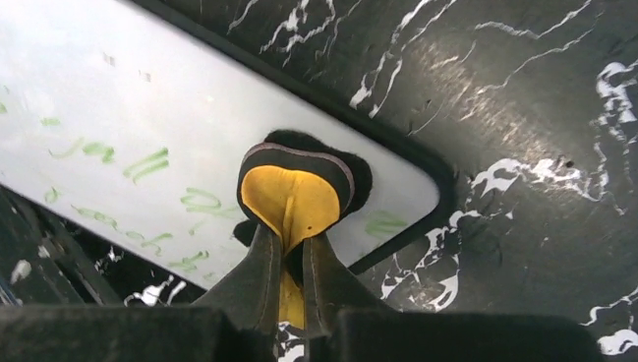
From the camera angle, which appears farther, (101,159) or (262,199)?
(101,159)

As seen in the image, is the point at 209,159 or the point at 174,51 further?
the point at 209,159

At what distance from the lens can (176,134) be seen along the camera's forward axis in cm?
15.4

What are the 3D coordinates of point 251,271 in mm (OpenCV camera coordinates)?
(-16, 21, 98)

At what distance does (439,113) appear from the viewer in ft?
0.81

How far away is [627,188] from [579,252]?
41 millimetres

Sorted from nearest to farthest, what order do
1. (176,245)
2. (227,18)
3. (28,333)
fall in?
1. (28,333)
2. (176,245)
3. (227,18)

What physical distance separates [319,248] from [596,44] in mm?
198

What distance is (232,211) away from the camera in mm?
187

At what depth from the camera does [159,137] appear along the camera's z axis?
16.0 centimetres

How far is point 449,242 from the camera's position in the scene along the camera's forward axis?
25.3 centimetres

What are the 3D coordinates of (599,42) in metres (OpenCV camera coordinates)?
(0.143, -0.071, 0.223)

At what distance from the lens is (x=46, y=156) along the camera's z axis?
20.5 centimetres

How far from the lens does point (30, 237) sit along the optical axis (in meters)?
0.36

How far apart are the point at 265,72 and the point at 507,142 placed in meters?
0.17

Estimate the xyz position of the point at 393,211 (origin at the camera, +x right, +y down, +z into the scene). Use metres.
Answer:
(0.025, 0.010, 0.148)

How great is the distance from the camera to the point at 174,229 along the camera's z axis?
0.726 ft

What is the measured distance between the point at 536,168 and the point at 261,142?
16.7 cm

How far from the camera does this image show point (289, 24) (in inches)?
10.57

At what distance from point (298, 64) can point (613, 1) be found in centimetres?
17.0

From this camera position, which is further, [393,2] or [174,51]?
[393,2]

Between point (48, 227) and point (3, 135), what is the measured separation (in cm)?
17.5

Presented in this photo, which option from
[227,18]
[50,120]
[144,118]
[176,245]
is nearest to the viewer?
[144,118]
